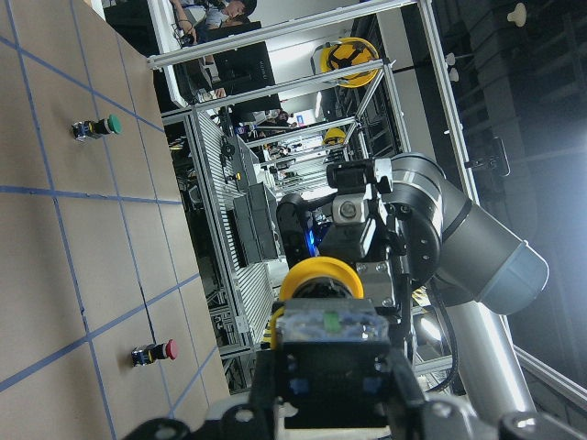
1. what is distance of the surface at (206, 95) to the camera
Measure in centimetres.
about 237 cm
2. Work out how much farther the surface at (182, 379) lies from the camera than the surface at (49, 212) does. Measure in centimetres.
about 37 cm
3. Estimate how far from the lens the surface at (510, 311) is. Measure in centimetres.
about 41 cm
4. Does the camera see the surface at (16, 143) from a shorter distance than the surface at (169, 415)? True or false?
true
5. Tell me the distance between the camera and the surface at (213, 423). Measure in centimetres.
about 12 cm
